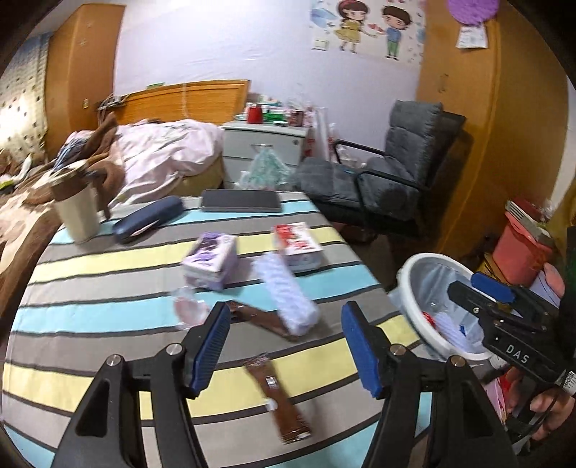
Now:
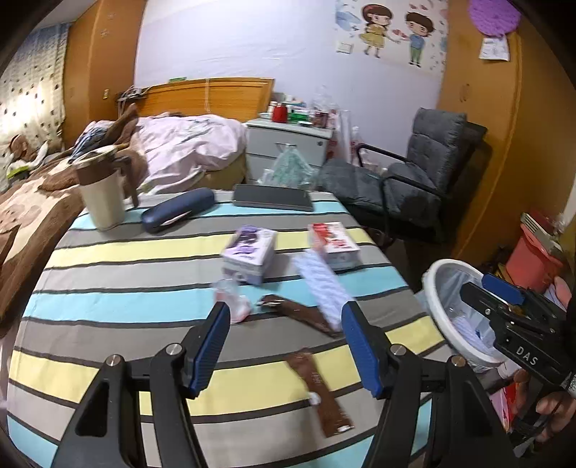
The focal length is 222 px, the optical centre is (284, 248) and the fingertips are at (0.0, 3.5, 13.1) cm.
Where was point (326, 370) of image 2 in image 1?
[286, 375]
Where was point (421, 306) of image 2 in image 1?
[394, 305]
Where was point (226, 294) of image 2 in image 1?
[186, 301]
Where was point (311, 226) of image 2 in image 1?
[274, 228]
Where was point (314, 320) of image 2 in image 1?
[273, 325]
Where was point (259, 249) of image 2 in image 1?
[218, 255]
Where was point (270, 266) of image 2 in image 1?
[231, 271]
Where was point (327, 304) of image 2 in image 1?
[285, 308]
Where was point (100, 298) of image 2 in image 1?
[77, 309]
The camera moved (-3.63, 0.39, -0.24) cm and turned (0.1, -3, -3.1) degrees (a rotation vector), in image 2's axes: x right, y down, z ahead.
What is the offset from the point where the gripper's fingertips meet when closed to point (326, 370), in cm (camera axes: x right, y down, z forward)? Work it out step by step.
Same point in image 1: (286, 375)
Lens distortion: too large to triangulate
Depth ≈ 18.9 cm
Right of the camera ≈ 4.0 cm
Down from the camera ≈ 11.8 cm
From the fingertips = (right, down, depth) - fingertips = (4.0, 11.8, 18.9) - (0.0, 3.5, 13.1) = (4.0, 8.3, 5.8) cm
Between the fingers? no
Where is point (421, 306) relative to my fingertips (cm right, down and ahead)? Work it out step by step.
Same point in image 1: (394, 305)
Lens distortion: too large to triangulate
Depth ≈ 26.4 cm
Right of the camera ≈ 19.4 cm
Down from the camera ≈ 8.3 cm
From the fingertips = (right, down, depth) - fingertips = (19.4, 8.3, 26.4) - (0.0, 3.5, 13.1) = (19.4, 4.8, 13.3) cm
Between the fingers? no
